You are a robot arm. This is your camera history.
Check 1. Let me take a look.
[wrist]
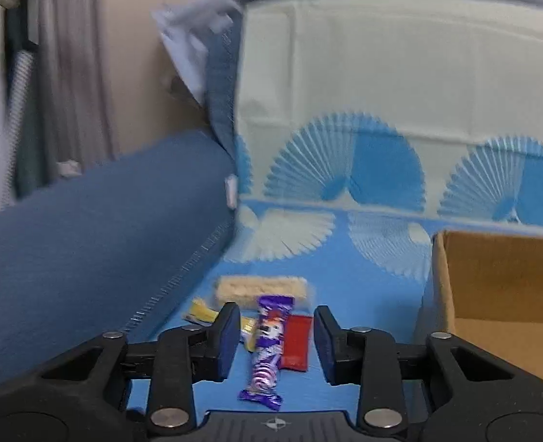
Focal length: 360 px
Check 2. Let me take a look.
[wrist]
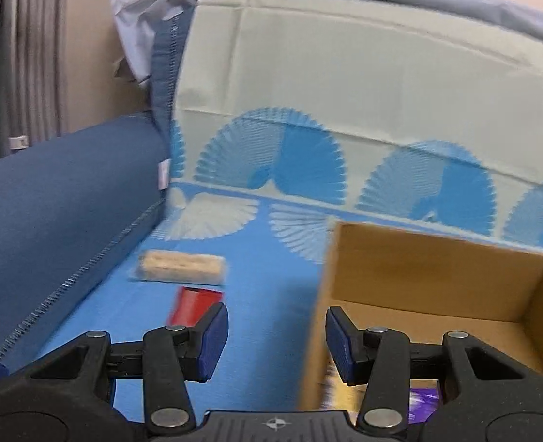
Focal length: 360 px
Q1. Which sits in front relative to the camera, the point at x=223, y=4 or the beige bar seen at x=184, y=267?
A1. the beige bar seen at x=184, y=267

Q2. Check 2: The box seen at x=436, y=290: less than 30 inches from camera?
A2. yes

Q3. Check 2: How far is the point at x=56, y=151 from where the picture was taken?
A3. about 17.0 inches

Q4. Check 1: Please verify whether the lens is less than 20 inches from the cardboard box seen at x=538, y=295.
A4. yes

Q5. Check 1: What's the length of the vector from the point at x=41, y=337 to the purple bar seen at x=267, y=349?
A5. about 8.0 inches

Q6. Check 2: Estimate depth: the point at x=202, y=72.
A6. about 24.6 inches

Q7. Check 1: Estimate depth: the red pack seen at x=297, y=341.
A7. about 14.3 inches

